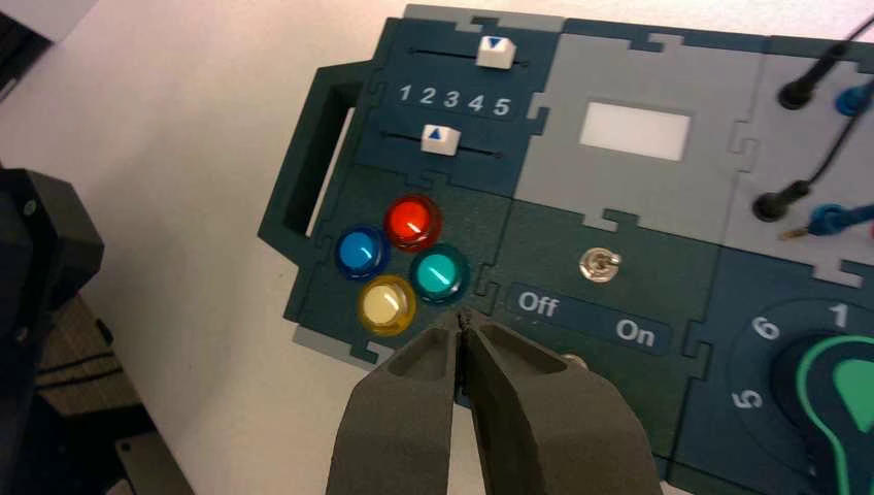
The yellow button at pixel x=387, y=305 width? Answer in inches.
1.2 inches
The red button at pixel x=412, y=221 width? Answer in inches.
1.2 inches
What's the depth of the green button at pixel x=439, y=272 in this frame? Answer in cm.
22.7 centimeters
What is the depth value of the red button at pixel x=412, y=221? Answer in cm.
23.7 centimeters
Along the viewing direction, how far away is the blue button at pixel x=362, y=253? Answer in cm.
24.1 centimeters
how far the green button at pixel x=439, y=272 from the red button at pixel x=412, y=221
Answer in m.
0.032 meters
